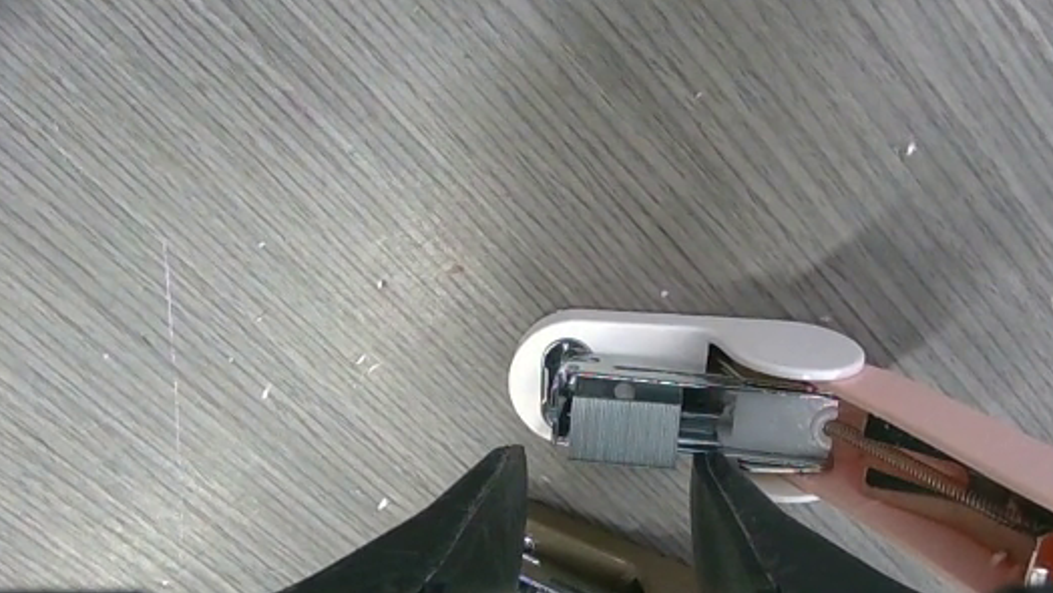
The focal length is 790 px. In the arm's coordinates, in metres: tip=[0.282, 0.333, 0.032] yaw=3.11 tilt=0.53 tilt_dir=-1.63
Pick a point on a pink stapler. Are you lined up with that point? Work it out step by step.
Pink stapler: pixel (625, 388)
Going straight down, the gripper lands at: (606, 462)
Gap right in the picture ≈ 0.005 m
Gap up in the picture ≈ 0.014 m
Picture right, in the arm's axes = (cos(yaw), sin(yaw)) = (cos(3.11), sin(3.11)) = (-1.000, 0.032)
Picture up, in the arm's axes = (-sin(yaw), cos(yaw)) = (-0.032, -1.000)
Move = gap right × picture right + gap up × picture up = 0.005 × (-1.000, 0.032) + 0.014 × (-0.032, -1.000) = (-0.005, -0.014) m
Goal = tip + move = (0.282, 0.333) + (-0.005, -0.014) = (0.277, 0.319) m
Distance to move = √((-0.005)² + (-0.014)²) = 0.015 m
Lined up (within 0.02 m)? 0.015 < 0.02, so yes
